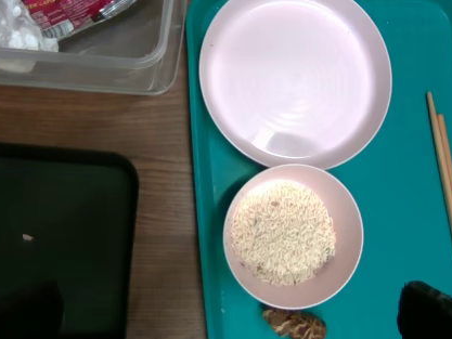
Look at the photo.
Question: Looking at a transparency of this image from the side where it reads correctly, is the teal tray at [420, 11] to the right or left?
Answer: right

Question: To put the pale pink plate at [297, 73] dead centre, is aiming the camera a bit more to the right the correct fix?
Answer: yes

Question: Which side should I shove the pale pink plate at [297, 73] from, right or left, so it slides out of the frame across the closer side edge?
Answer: left

